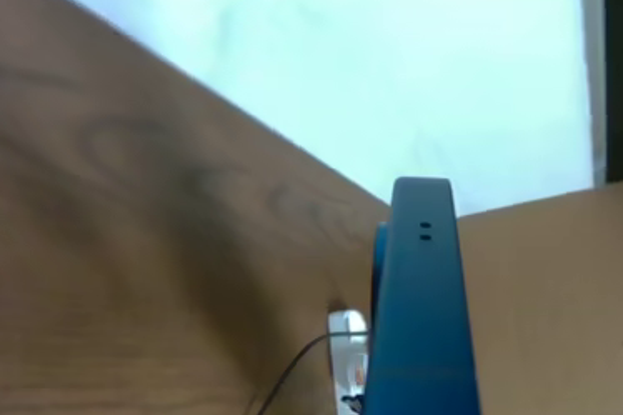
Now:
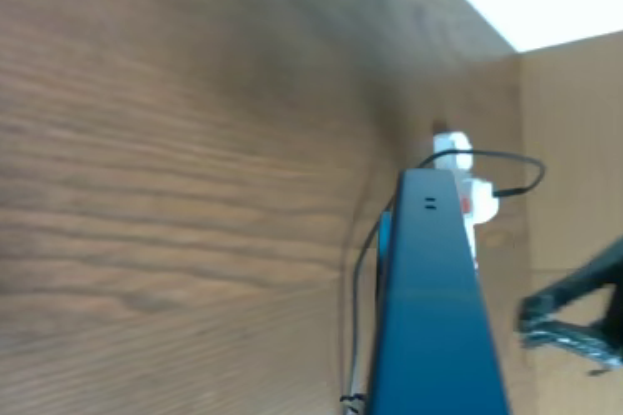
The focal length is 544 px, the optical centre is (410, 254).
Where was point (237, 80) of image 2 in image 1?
[124, 294]
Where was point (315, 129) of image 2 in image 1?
[202, 326]
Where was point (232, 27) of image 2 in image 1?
[123, 250]
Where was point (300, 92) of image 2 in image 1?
[188, 295]
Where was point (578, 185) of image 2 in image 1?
[479, 344]
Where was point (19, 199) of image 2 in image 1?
out of view
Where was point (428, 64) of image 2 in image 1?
[323, 250]
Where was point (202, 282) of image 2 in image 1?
out of view
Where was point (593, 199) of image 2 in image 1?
[494, 356]
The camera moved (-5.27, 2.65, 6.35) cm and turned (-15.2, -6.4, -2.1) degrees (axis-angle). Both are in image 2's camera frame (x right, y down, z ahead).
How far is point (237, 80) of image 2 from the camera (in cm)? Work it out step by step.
Match in image 1: (124, 294)
Lens distortion: small
Corrected for the turn = (124, 294) rotated by (15.2, 6.4, 2.1) degrees = (195, 141)
Shift in y = 141 - 80 = 61 px
Pixels from centre = 141 - 254 = -113 px
Depth = (focal length · move down - pixels from centre · move ahead) / shift = (544 · 2.65 - (-113) · 6.35) / 61 = (1441.6 - (-717.55)) / 61 = 2159.15 / 61 = 35.4 cm
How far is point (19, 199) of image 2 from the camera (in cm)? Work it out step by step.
Match in image 1: out of view, so can't triangulate
Estimated depth ≈ 22.5 cm
